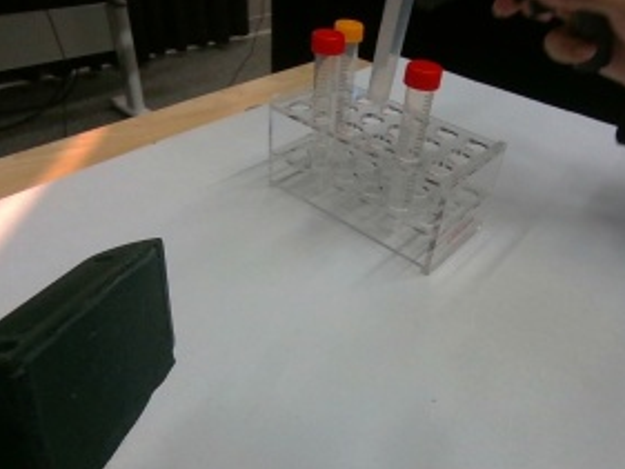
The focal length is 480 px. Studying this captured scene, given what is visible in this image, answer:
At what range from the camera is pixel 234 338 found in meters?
0.27

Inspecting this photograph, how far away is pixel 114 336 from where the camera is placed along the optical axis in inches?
2.99

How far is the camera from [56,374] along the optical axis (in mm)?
64

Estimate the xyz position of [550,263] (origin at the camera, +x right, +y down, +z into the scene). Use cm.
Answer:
(17.2, 2.1, 33.3)

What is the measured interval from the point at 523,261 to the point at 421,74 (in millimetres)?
158

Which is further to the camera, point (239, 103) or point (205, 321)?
point (239, 103)

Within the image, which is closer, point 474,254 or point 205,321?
point 205,321

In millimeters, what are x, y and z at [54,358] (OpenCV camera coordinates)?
(-32, 16, 64)

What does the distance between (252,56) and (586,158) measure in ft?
7.42

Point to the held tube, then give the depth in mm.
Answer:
(388,41), 305 mm

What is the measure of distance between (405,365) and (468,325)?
0.05m

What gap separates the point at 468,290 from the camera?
0.31 meters

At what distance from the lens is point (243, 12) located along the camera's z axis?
2573 mm

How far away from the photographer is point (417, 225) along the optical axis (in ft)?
1.02

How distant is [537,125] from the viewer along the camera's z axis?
1.721 feet

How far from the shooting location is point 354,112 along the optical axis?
14.04 inches

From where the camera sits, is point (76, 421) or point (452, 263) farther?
point (452, 263)

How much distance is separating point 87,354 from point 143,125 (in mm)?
486
